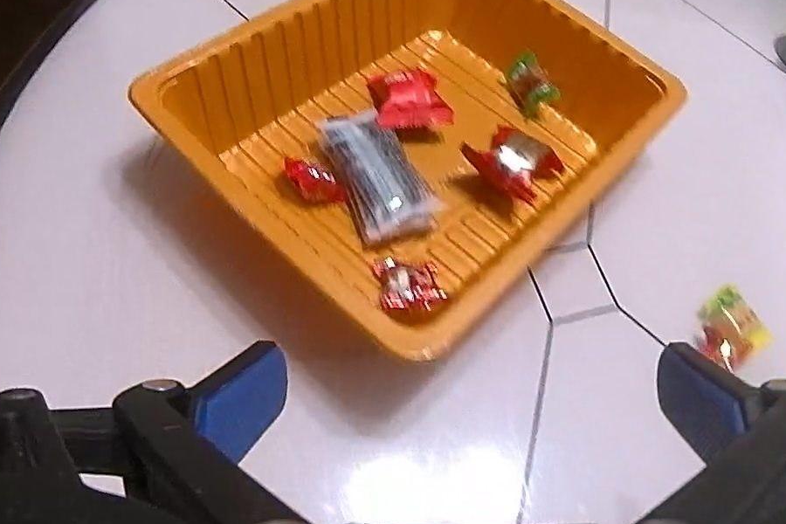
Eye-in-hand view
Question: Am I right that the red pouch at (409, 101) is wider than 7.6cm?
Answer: no

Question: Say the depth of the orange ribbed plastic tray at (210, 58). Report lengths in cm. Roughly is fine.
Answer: Depth: 34cm.

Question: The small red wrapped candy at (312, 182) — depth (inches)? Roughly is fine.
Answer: Approximately 14in.

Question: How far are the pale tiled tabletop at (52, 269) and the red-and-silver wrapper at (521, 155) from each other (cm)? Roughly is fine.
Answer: Looks like 28cm.

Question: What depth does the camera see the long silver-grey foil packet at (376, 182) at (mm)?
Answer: Depth: 359mm.

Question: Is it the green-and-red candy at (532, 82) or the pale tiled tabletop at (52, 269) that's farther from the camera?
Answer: Farther: the green-and-red candy

